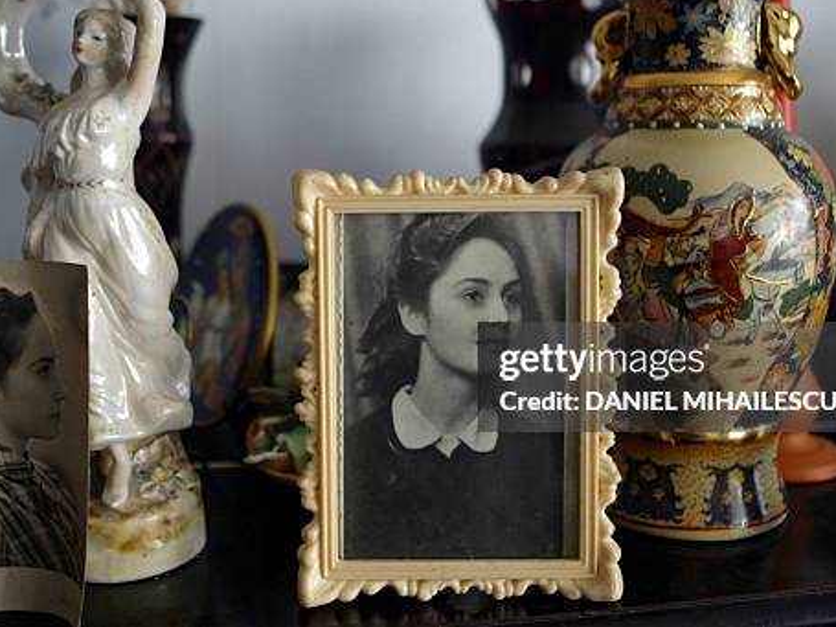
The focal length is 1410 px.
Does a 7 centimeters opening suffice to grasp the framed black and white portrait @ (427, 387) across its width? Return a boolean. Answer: false
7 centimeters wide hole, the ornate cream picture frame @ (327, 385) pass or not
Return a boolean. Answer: false
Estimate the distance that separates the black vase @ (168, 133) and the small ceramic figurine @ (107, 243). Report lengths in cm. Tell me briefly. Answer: About 17.4 centimeters.
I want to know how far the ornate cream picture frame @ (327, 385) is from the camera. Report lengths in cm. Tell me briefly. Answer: 52.2 centimeters.
